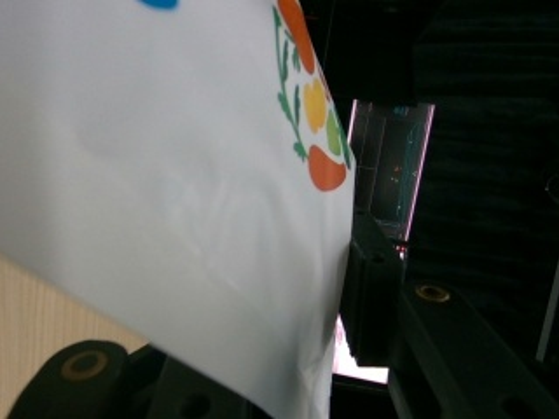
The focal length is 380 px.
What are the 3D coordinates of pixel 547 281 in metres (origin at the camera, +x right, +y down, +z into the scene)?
(1.681, 0.455, 2.401)

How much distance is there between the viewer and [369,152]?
2.307m

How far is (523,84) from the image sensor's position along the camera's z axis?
7.137ft

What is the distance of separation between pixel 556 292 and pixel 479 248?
52.9 centimetres

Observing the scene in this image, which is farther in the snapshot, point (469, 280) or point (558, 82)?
point (469, 280)

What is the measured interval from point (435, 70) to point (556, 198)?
3.477 feet

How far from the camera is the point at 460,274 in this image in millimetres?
2466

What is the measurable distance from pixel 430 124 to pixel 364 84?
2.472 ft

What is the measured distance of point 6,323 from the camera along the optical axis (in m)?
0.227

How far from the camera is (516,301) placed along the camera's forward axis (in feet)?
8.079

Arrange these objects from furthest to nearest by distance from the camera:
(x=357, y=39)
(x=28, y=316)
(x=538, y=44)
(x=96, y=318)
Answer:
1. (x=538, y=44)
2. (x=357, y=39)
3. (x=96, y=318)
4. (x=28, y=316)

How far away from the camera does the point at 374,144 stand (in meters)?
2.292

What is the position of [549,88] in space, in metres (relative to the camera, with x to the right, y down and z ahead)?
(1.530, -0.690, 2.169)

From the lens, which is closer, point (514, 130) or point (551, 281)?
point (514, 130)

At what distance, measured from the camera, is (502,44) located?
2.140 metres

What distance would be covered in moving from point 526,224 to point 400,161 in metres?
0.875

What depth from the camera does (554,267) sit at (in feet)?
7.807
